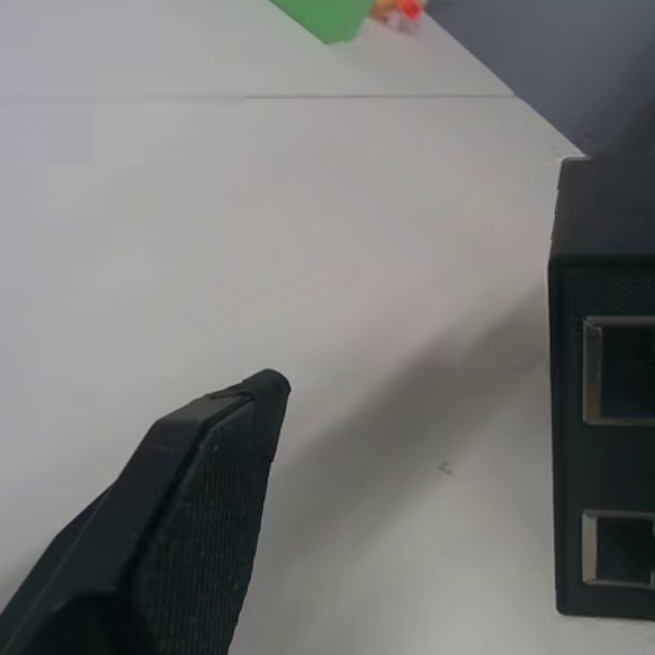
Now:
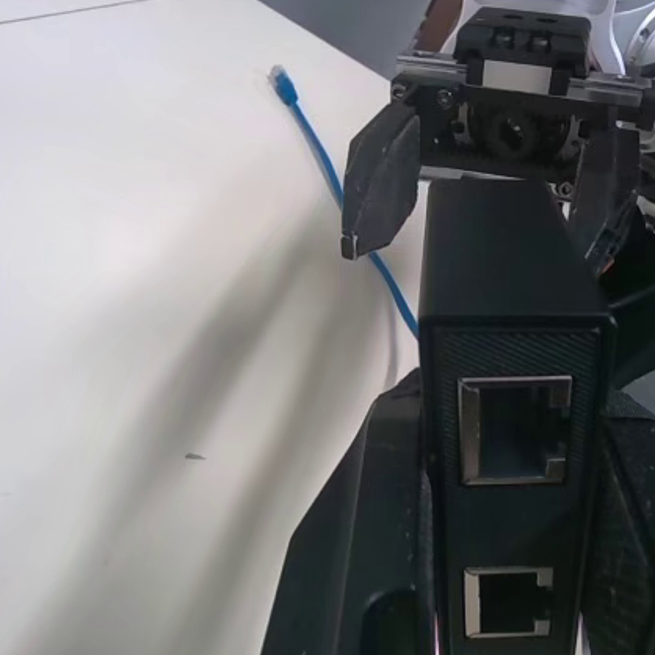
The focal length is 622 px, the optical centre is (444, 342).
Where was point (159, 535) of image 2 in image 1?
[410, 527]
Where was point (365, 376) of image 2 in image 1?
hidden
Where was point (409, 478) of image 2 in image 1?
on the gripper
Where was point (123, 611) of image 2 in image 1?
[375, 579]
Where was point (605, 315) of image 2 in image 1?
on the gripper
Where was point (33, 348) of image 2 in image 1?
[344, 342]
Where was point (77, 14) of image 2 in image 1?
[406, 100]
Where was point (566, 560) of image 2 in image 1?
on the gripper
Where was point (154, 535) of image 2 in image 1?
[406, 525]
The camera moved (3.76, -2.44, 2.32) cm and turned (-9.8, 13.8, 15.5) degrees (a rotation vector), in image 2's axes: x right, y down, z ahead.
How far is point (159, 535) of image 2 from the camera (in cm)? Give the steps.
In image 1: (410, 527)
Lens distortion: small
Corrected for the turn = (410, 527) rotated by (9.8, -13.8, -15.5) degrees = (298, 443)
Disparity in x = 298 - 159 = 139 px
Pixels from centre = 298 - 444 = -146 px
Depth = (focal length * move right - pixels from centre * move ahead) / disparity = (622 * 3.76 - (-146) * 2.32) / 139 = (2338.72 - (-338.72)) / 139 = 2677.44 / 139 = 19.3 cm
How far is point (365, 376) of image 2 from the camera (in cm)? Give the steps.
In image 1: hidden, so can't triangulate
Depth by eye ≈ 28.8 cm
